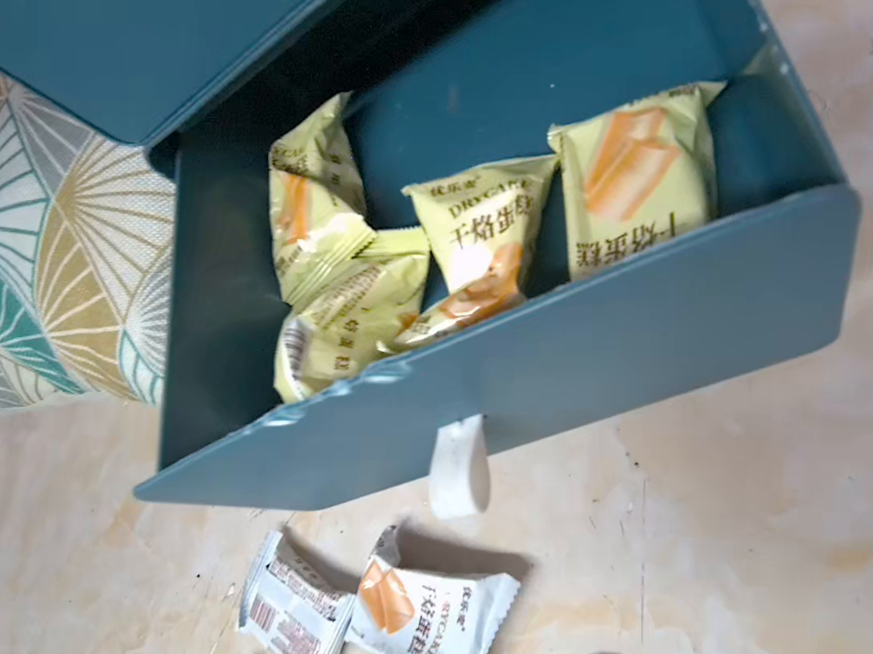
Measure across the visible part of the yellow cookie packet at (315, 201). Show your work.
True size ≈ 3.8 cm
Endpoints: (270, 207), (363, 195)
Apparent size = √((363 - 270)² + (207 - 195)²) = 94 px
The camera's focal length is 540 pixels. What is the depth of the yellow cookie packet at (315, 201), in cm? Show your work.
Depth = focal length · true size / apparent size = 540 · 3.8 / 94 = 21.8 cm
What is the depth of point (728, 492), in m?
0.209
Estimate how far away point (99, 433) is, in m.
0.472
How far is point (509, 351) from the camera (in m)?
0.116
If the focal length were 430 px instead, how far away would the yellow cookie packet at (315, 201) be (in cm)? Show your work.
Depth = focal length · true size / apparent size = 430 · 3.8 / 94 = 17.4 cm
